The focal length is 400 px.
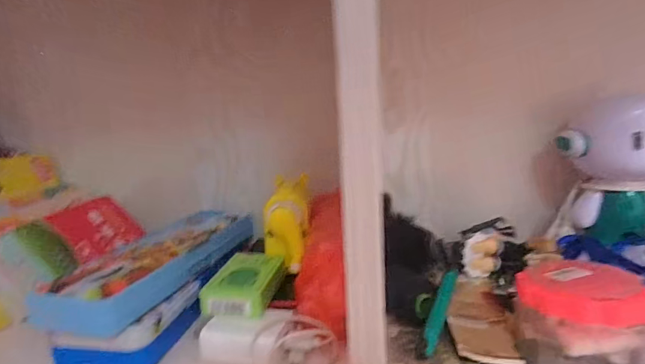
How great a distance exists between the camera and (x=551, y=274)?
277 mm

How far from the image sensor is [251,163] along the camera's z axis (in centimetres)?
48.0

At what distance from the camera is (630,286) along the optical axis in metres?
0.261

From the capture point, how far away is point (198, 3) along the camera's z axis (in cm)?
41.7

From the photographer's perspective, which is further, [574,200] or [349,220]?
[574,200]

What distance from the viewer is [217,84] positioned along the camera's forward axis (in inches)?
17.73

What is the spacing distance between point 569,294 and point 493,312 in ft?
0.231

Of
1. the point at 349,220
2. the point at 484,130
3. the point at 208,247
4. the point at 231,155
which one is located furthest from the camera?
the point at 484,130

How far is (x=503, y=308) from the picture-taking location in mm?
326

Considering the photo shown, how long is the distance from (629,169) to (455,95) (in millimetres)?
248

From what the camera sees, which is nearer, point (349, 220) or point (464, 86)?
point (349, 220)

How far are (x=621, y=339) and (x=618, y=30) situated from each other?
40.2cm

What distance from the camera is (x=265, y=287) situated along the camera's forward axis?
315 mm

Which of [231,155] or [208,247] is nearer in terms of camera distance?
[208,247]

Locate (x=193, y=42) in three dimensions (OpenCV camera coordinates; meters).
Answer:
(-0.140, -0.152, 0.426)

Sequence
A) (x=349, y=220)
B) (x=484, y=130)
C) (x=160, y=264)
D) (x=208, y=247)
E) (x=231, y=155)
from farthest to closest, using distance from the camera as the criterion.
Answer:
(x=484, y=130), (x=231, y=155), (x=208, y=247), (x=160, y=264), (x=349, y=220)

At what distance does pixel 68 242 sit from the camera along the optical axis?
1.187 ft

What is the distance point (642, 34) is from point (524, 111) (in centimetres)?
14.7

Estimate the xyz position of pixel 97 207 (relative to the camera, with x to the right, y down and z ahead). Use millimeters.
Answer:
(-242, 27, 422)

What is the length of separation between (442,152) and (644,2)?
0.278 metres

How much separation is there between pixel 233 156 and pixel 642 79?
0.500 metres

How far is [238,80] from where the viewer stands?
45.7 centimetres

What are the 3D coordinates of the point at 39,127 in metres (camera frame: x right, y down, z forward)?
(-0.364, -0.071, 0.500)
